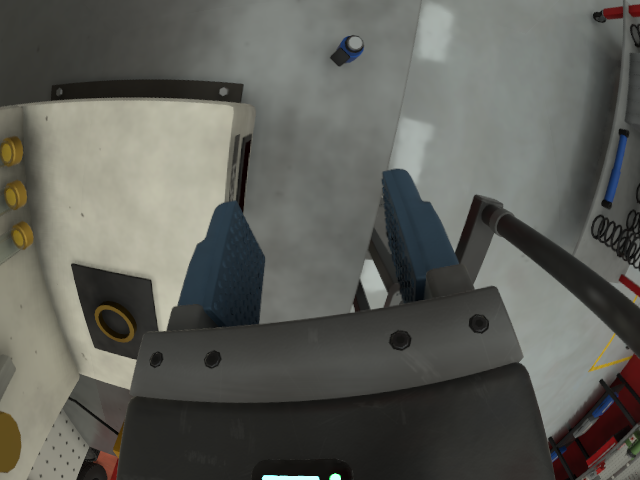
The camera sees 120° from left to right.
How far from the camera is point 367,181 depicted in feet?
1.159

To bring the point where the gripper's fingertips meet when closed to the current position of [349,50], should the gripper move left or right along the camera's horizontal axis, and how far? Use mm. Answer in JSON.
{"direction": "right", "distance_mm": 27}

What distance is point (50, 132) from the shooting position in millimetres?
187

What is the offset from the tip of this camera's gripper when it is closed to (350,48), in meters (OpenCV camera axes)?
(0.028, -0.155, 0.095)

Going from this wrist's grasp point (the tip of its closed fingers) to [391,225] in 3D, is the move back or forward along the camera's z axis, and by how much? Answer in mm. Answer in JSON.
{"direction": "back", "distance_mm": 21}

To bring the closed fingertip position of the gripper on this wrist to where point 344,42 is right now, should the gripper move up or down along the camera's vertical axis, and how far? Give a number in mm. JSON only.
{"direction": "up", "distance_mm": 169}

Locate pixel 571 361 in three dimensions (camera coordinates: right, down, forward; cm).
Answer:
(242.5, 117.1, 207.2)

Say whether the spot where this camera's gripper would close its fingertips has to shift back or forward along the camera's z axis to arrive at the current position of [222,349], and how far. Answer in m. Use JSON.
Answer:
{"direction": "back", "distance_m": 0.064}

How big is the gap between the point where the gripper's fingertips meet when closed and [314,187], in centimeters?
22.7

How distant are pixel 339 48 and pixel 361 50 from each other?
2.1cm

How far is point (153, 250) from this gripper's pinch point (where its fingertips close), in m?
0.184

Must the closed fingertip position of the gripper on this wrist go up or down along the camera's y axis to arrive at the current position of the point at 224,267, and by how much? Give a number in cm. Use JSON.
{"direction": "down", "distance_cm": 1.8}

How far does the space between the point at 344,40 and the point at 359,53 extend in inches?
0.72

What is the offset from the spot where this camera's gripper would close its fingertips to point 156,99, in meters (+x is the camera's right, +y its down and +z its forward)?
(-0.125, -0.100, 0.065)

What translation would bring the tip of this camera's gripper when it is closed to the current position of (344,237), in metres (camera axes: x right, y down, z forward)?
(0.032, 0.006, 0.250)

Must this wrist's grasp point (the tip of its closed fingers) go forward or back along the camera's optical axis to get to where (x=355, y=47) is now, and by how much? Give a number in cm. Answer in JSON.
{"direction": "forward", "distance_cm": 9.3}

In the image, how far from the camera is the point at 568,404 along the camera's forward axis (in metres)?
2.521

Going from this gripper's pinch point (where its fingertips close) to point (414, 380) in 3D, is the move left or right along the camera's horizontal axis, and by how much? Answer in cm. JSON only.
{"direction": "right", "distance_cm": 2.0}

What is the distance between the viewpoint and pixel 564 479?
2.687 meters

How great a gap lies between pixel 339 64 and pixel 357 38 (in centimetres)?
3.3
